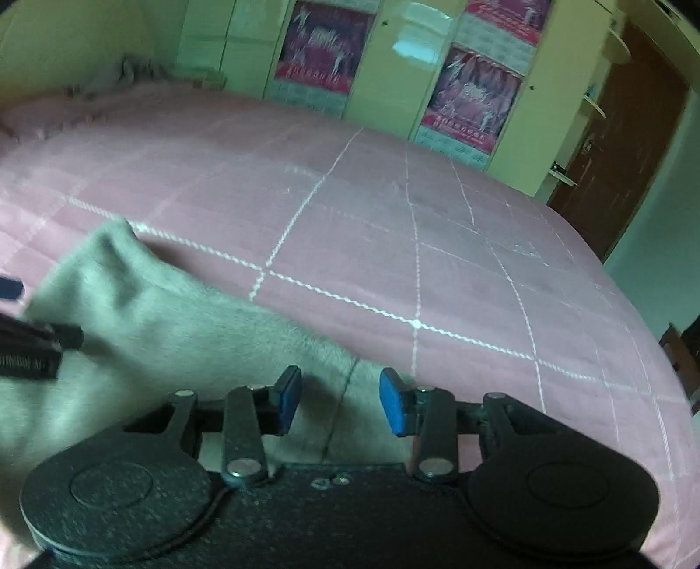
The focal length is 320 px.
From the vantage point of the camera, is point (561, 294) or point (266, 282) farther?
point (561, 294)

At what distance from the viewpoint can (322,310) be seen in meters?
0.29

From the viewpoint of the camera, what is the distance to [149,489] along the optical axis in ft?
0.15

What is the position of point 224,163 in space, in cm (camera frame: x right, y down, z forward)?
(-19.5, -24.0, 47.7)

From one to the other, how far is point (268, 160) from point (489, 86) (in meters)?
1.52

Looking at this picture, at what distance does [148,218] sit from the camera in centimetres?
32.0

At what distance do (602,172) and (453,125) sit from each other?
1423mm

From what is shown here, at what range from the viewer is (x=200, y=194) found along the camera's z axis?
386 millimetres

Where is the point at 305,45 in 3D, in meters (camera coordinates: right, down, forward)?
(-0.194, -1.428, 1.329)

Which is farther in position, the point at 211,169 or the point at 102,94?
the point at 102,94

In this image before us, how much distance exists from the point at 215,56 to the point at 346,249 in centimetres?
190.2

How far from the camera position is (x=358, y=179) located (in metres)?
0.57

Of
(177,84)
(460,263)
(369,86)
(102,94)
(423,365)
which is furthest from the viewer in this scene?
(369,86)

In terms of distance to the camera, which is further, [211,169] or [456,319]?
[211,169]

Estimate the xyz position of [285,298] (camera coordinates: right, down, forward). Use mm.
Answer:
(-50, -8, 285)

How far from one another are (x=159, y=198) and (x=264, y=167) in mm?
201

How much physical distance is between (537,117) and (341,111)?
1121 mm

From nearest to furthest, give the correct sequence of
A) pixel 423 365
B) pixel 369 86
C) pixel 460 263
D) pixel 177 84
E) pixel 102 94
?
1. pixel 423 365
2. pixel 460 263
3. pixel 102 94
4. pixel 177 84
5. pixel 369 86

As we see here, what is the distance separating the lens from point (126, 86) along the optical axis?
0.77 meters

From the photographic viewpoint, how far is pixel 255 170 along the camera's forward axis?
0.48 meters

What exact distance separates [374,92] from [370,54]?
226mm

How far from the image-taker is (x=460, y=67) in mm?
1277

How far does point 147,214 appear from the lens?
32.6cm
